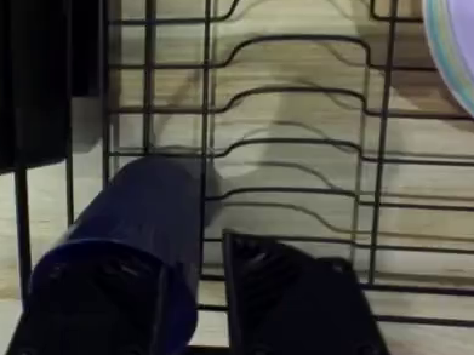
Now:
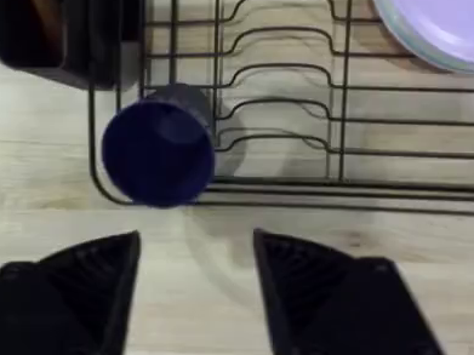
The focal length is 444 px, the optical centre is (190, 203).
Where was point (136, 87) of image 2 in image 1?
[99, 149]
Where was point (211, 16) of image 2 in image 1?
[199, 58]
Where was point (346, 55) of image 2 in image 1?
[383, 116]
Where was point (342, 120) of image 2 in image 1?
[375, 204]
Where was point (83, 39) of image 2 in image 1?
[0, 128]
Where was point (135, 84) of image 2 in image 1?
[97, 143]
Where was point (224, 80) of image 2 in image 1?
[217, 145]
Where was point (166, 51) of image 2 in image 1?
[139, 103]
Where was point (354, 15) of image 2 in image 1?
[398, 59]
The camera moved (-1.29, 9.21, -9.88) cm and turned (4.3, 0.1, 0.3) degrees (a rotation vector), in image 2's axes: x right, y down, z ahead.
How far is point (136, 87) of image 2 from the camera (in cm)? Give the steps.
Same point in image 1: (99, 149)
Lens distortion: small
With the camera's turn undone = (99, 149) rotated by (-4.3, -0.1, -0.3) degrees = (99, 183)
Disparity in y = 183 - 87 = 96 px
Pixels from centre = 183 - 203 = -20 px
Depth = (focal length * move down - pixels from centre * move ahead) / disparity = (444 * 9.21 - (-20) * (-9.88)) / 96 = (4089.24 - 197.6) / 96 = 3891.64 / 96 = 40.5 cm
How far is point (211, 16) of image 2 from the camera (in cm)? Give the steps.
Same point in image 1: (199, 58)
Lens distortion: small
With the camera's turn undone = (199, 58) rotated by (-4.3, -0.1, -0.3) degrees = (197, 94)
Disparity in y = 94 - 16 = 78 px
Pixels from centre = 94 - 203 = -109 px
Depth = (focal length * move down - pixels from centre * move ahead) / disparity = (444 * 9.21 - (-109) * (-9.88)) / 78 = (4089.24 - 1076.92) / 78 = 3012.32 / 78 = 38.6 cm
